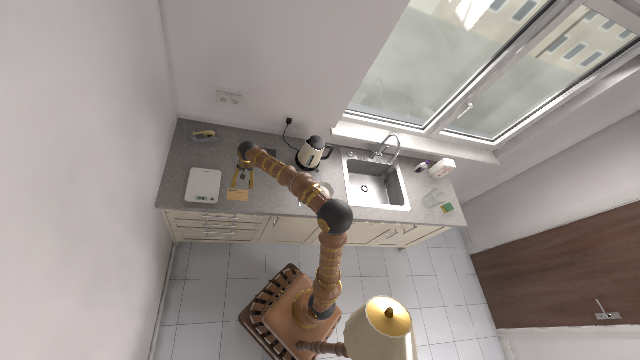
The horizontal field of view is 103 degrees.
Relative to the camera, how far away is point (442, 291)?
9.054 ft

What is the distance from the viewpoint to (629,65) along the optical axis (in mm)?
1645

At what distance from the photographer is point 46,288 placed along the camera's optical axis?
0.587 m

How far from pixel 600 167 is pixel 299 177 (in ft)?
8.708

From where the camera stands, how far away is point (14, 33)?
43.1 cm

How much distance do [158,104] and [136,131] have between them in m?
0.306

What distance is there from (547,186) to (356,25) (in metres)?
2.464

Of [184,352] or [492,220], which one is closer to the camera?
[184,352]

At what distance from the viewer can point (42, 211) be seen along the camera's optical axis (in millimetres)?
545

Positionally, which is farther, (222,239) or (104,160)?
(222,239)

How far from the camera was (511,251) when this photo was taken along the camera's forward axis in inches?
105.95

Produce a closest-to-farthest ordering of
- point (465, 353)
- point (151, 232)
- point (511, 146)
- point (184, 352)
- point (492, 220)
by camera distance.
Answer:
1. point (151, 232)
2. point (184, 352)
3. point (511, 146)
4. point (465, 353)
5. point (492, 220)

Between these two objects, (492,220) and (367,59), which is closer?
(367,59)

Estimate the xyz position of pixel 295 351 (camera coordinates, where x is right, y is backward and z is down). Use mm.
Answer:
(-135, -1423, 948)

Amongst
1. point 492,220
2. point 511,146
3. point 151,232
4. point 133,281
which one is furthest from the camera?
point 492,220

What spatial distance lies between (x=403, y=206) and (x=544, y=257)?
1633 mm

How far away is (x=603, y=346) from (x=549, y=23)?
2406mm

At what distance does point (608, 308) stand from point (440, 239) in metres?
1.391

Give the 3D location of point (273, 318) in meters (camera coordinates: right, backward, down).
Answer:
(-0.263, -1.457, 0.784)

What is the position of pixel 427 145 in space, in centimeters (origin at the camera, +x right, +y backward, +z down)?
(89.6, -214.6, -28.8)

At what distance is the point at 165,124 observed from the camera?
1.424 metres

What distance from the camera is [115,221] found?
3.010 ft

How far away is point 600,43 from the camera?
3.439 m
